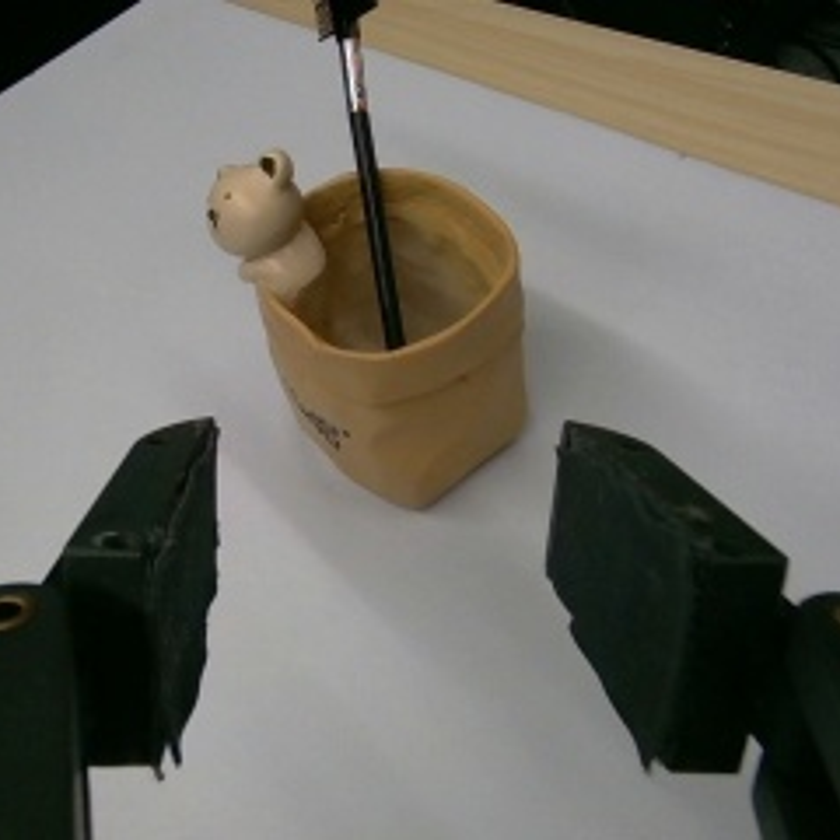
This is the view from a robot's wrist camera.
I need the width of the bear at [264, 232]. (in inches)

0.9

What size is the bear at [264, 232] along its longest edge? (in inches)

1.5

